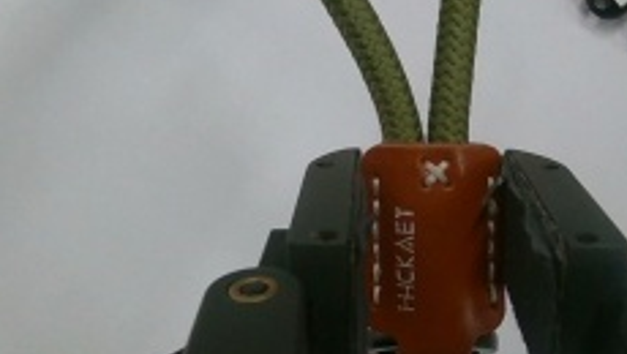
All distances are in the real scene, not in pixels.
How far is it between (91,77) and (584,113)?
20.1cm

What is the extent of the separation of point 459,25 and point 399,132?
0.021 meters

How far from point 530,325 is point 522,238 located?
0.044ft

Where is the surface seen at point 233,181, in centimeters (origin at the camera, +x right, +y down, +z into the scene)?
(-2.9, 0.2, 22.6)

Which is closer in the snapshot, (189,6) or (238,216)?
(238,216)

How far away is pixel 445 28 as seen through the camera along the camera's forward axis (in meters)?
0.103

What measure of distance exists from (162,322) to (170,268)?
19mm

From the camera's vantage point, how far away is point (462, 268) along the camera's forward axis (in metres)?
0.096

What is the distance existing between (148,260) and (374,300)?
13.4cm

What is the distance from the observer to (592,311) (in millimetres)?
74

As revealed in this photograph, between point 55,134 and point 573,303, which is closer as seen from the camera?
point 573,303

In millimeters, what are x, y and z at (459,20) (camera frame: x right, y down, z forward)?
(26, -27, 102)

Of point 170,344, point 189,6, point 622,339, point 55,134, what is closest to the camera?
point 622,339

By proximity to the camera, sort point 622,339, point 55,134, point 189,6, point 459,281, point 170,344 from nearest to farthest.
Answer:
point 622,339, point 459,281, point 170,344, point 55,134, point 189,6

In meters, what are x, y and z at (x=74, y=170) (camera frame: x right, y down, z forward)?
(-0.083, -0.002, 0.223)

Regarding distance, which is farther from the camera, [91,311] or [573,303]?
[91,311]

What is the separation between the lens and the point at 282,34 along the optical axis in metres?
0.247

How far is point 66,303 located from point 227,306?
0.155 metres

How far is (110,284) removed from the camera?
0.693 ft

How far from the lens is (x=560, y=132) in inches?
9.63

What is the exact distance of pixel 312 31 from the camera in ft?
0.815

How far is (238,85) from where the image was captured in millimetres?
238

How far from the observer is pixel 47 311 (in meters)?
0.207
